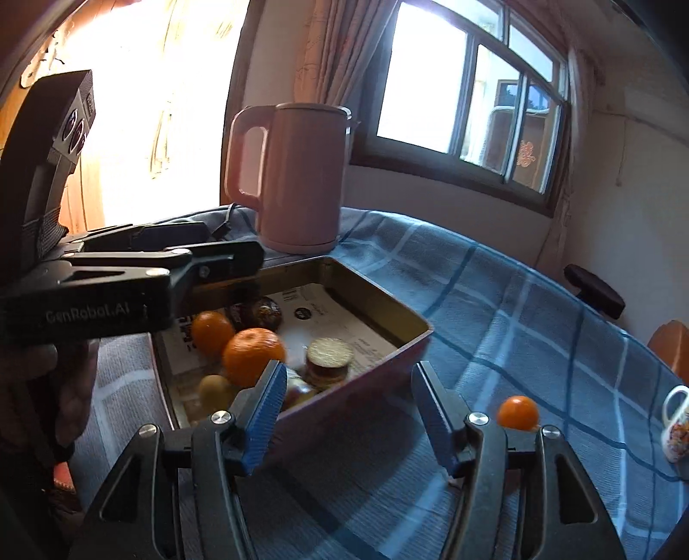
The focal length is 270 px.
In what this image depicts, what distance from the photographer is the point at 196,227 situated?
162 millimetres

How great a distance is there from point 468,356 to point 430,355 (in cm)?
4.6

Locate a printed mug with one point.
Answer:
(678, 424)

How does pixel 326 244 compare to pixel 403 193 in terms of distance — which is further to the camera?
pixel 403 193

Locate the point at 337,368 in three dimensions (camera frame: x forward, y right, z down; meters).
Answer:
(0.175, -0.007, 0.049)

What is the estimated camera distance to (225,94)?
0.746 metres

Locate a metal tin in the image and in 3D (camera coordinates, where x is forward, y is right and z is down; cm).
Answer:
(388,310), at (24.4, 3.7, 1.3)

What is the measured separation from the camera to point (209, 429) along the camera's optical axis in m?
0.063

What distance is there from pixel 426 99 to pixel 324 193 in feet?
3.881

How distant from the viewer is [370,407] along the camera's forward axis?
0.187m

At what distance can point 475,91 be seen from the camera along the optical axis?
106.0 cm

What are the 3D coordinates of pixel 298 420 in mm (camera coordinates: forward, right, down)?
(129, -27, 66)

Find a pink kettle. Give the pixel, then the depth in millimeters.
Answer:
[297,181], 353 millimeters

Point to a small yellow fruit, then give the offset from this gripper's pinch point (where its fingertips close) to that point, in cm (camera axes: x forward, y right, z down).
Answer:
(214, 388), offset (1.8, -8.7, 2.3)

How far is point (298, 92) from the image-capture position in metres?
0.780

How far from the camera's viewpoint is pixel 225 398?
0.146 meters

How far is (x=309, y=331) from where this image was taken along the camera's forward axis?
0.247m

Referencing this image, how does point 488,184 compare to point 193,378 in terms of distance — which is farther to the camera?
point 488,184

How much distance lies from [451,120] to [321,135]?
1274 mm

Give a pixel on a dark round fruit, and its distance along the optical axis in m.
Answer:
[267, 311], 0.225 m

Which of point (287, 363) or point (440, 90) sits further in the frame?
point (440, 90)

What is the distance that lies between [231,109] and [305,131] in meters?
0.786
